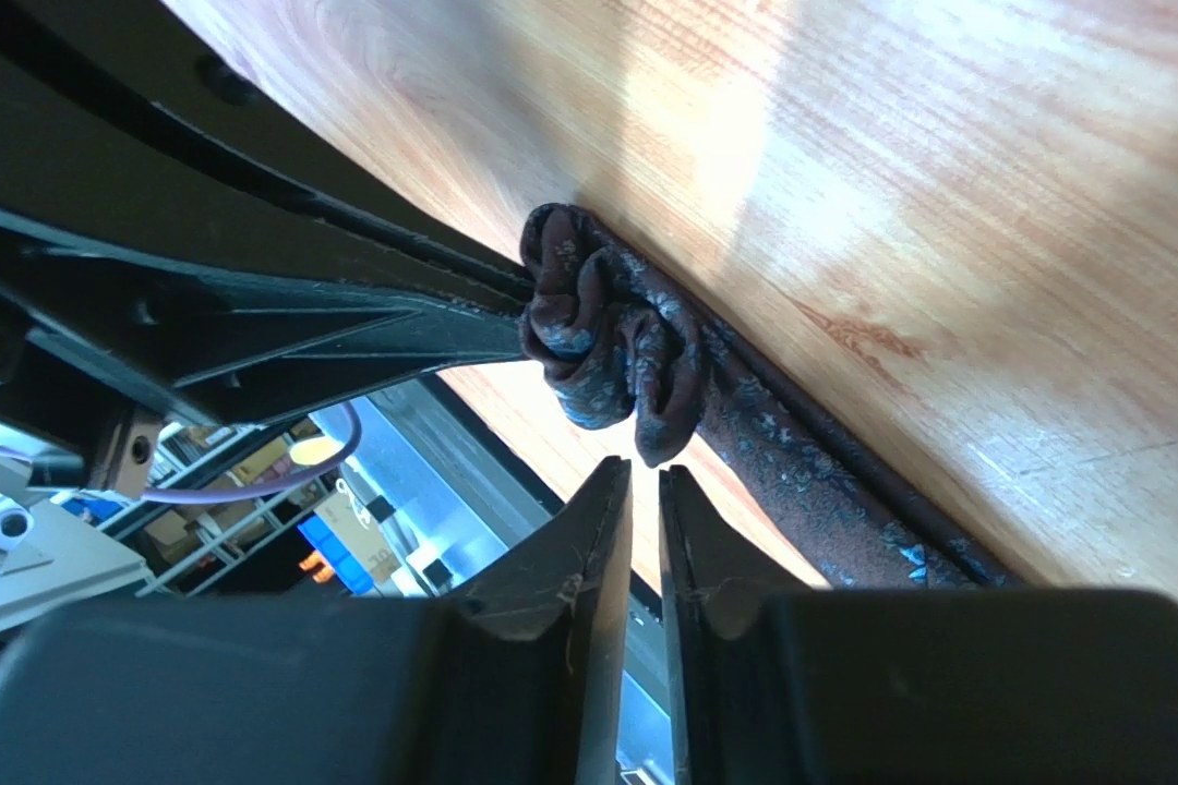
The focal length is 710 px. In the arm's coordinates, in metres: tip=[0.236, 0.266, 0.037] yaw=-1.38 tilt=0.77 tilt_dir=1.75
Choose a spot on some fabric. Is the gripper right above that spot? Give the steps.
Fabric: at (640, 355)
Where the gripper would land: (698, 421)
Offset right in the image ≈ -0.009 m
Offset up in the image ≈ 0.023 m
Image right, in the arm's axes = (cos(yaw), sin(yaw)) = (cos(-1.38), sin(-1.38)) = (0.190, -0.982)
Image up, in the arm's axes = (-sin(yaw), cos(yaw)) = (0.982, 0.190)
Move = offset right × image right + offset up × image up = -0.009 × (0.190, -0.982) + 0.023 × (0.982, 0.190) = (0.021, 0.013) m
New position = tip + move = (0.236, 0.266) + (0.021, 0.013) = (0.257, 0.279) m
Distance to move = √(0.021² + 0.013²) = 0.025 m
Lined up (within 0.02 m)? 0.025 ≥ 0.02, so no
